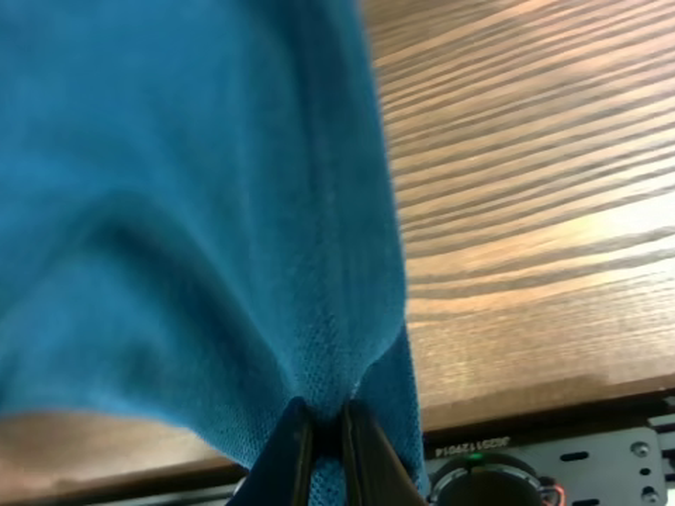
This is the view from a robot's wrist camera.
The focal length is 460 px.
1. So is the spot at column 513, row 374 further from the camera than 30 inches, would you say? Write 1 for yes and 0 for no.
0
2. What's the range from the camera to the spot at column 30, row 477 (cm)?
39 centimeters
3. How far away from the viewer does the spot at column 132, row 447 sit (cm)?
36 centimeters
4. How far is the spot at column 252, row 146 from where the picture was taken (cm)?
22 centimeters
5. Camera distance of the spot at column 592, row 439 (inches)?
10 inches
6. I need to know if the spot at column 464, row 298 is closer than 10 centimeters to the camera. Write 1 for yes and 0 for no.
0
